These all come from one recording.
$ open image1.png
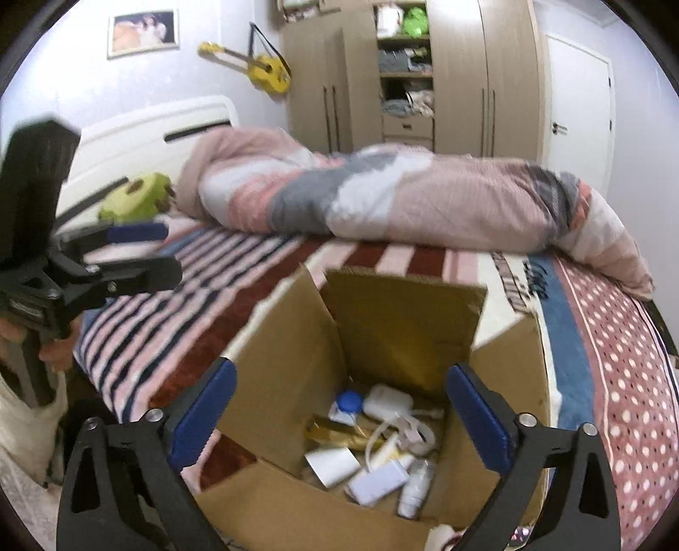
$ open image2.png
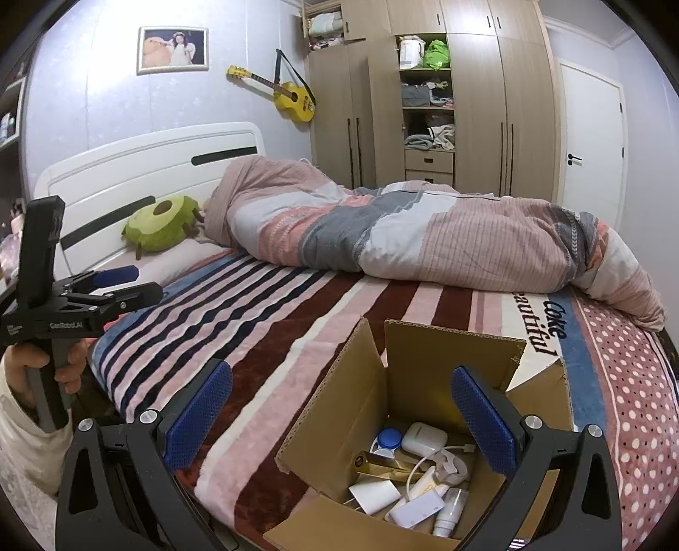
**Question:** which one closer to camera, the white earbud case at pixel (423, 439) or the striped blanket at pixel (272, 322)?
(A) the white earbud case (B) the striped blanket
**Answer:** (A) the white earbud case

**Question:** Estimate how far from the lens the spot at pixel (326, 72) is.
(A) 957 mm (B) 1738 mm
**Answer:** (B) 1738 mm

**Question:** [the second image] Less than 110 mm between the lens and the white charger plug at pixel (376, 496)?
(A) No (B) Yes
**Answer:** (A) No

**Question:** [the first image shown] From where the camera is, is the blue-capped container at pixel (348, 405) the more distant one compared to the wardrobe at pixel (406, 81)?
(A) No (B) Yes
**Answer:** (A) No

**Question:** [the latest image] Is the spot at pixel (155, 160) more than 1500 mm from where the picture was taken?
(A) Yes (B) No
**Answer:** (B) No

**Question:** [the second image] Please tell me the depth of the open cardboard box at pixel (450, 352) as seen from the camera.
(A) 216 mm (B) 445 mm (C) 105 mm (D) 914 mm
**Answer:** (A) 216 mm

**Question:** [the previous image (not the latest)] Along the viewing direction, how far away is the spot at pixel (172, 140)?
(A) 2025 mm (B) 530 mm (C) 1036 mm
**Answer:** (C) 1036 mm

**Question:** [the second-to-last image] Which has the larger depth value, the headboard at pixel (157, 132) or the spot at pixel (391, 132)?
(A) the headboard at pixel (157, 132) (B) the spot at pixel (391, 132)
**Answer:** (B) the spot at pixel (391, 132)

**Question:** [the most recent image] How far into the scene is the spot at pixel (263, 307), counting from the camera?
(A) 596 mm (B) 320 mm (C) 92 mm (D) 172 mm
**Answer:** (A) 596 mm

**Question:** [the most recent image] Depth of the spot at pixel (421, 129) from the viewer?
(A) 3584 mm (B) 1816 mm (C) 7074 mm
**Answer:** (B) 1816 mm

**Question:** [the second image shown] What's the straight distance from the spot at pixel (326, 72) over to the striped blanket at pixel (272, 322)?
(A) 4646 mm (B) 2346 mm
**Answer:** (B) 2346 mm

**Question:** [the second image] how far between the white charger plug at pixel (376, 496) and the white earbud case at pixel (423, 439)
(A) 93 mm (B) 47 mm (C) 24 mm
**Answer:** (A) 93 mm

